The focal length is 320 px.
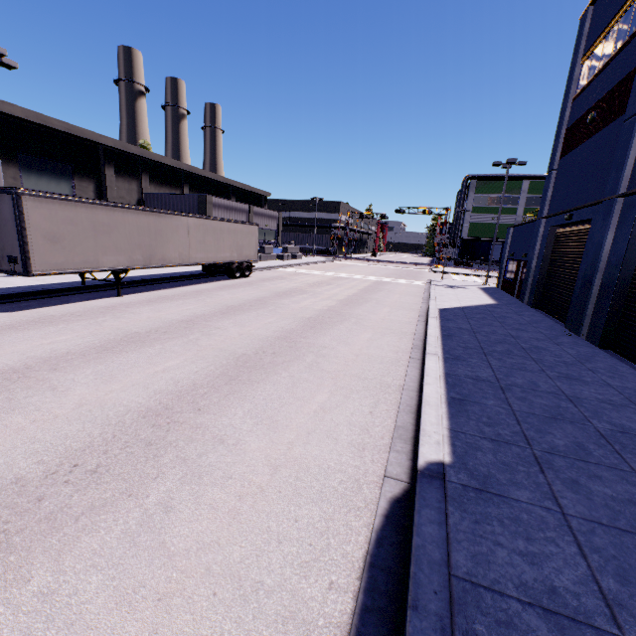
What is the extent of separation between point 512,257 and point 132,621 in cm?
2787

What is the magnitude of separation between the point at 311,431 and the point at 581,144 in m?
18.2

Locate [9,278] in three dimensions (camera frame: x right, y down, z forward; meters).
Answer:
(-15.00, -1.91, 15.46)

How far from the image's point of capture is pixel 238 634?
2.50 metres

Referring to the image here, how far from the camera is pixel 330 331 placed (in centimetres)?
1117

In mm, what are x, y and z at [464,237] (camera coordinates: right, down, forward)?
(26533, -14660, 57562)

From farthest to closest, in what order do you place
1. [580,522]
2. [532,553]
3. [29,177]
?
[29,177]
[580,522]
[532,553]

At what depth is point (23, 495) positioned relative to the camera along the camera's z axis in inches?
143

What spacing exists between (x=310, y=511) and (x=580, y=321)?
1288 cm

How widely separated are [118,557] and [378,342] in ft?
27.4

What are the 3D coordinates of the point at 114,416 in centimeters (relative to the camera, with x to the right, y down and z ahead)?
(-336, 164, 526)

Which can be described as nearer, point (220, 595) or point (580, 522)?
point (220, 595)

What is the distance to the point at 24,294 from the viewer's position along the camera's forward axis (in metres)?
12.7

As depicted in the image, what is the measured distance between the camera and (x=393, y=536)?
337cm

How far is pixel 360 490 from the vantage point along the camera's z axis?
405 centimetres

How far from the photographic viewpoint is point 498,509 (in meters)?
3.57

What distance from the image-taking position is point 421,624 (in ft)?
7.88

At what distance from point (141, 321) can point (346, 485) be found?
31.0 ft

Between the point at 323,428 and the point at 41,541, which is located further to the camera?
the point at 323,428

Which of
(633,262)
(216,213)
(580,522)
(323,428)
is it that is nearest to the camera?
(580,522)

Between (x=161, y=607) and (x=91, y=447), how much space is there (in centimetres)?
271

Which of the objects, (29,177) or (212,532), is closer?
(212,532)

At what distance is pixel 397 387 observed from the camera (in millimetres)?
7117
